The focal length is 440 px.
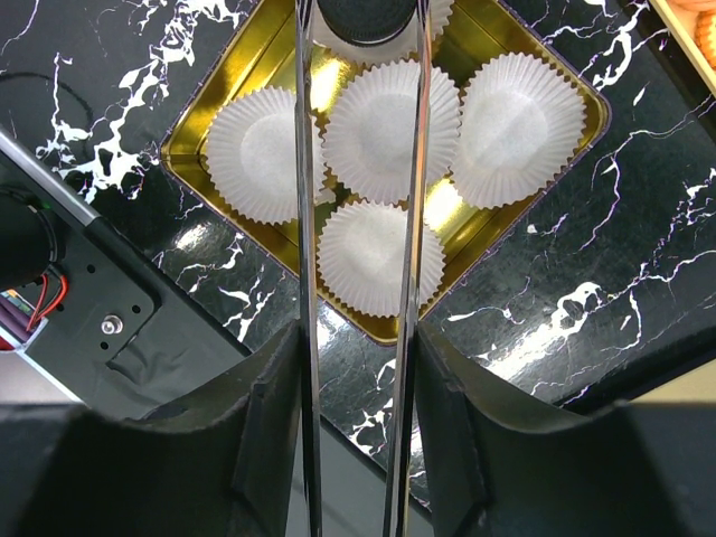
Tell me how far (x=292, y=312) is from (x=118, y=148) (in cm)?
15.7

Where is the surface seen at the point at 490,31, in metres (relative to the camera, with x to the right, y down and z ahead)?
(0.074, -0.139, 0.249)

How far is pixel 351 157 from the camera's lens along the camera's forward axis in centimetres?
23.9

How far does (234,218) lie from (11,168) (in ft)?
0.509

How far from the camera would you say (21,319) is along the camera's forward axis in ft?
1.059

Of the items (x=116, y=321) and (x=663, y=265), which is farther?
(x=116, y=321)

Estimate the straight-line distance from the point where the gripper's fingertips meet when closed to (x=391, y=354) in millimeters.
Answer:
163

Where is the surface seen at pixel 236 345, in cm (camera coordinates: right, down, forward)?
(-9.0, 5.1, 31.3)

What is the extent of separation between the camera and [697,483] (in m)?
0.030

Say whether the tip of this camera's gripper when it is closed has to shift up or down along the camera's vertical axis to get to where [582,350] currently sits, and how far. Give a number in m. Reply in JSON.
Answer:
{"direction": "down", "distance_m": 0.033}

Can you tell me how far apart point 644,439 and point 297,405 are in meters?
0.107

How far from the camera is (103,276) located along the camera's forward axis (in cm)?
29.9

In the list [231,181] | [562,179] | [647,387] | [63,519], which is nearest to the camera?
[63,519]

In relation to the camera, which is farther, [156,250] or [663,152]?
[156,250]

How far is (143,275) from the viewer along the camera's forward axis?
11.88 inches

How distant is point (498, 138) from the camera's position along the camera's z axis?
23.1cm

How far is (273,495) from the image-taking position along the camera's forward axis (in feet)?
0.319

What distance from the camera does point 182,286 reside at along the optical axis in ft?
1.001

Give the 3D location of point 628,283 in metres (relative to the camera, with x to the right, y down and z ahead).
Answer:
(0.172, 0.007, 0.281)

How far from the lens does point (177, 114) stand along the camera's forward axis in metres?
0.275

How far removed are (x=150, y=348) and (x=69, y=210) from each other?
0.109m

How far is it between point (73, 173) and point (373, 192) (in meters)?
0.206

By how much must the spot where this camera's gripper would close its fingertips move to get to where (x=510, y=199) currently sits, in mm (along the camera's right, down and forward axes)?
(83, -60, 91)

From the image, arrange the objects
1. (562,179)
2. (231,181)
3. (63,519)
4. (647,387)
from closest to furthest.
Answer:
(63,519) < (231,181) < (562,179) < (647,387)

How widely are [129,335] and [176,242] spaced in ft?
0.250

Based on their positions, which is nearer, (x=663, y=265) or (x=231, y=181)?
(x=231, y=181)

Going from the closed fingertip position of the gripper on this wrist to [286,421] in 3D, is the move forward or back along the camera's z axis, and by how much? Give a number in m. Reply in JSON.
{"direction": "back", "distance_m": 0.036}
